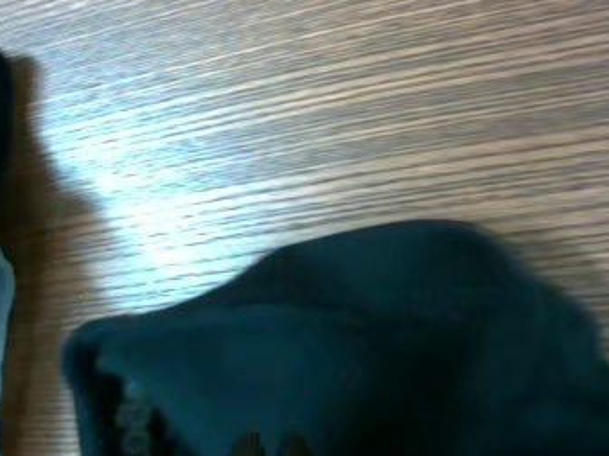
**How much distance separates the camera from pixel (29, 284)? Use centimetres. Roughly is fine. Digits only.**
16

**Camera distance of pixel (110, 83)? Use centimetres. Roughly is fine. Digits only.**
16

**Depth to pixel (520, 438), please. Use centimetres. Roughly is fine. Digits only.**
13

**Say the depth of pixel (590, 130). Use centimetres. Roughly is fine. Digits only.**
13

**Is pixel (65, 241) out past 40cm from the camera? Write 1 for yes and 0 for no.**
0

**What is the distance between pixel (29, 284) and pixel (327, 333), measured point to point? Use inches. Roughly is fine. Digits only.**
4

